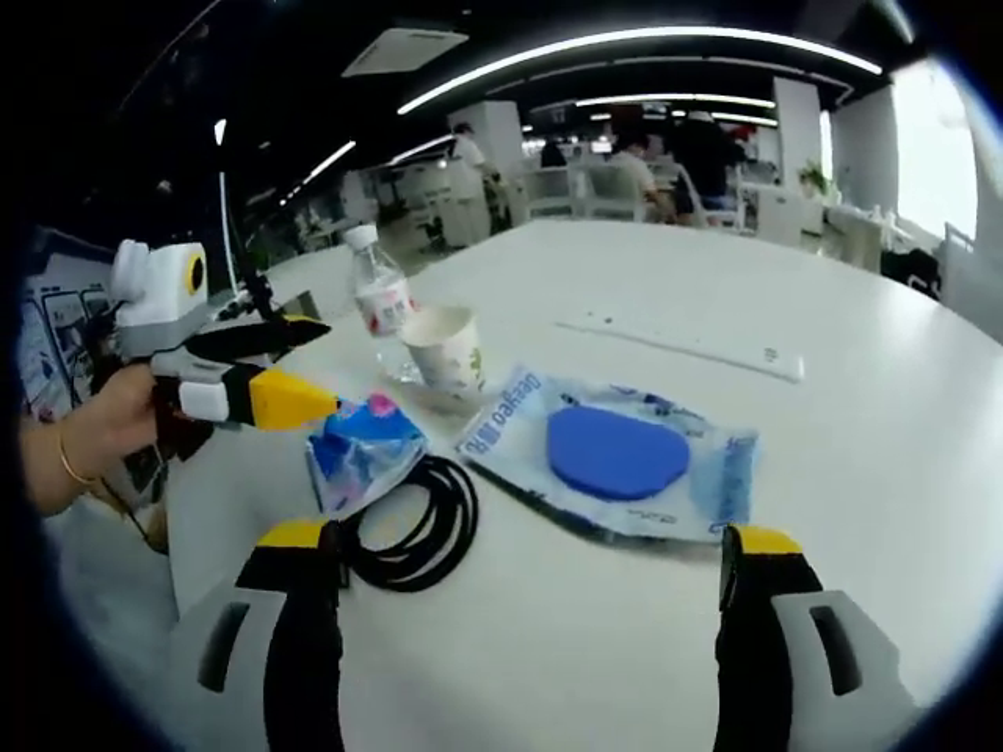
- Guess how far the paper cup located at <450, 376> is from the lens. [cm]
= 27.4
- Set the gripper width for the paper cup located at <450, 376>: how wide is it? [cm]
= 5.5
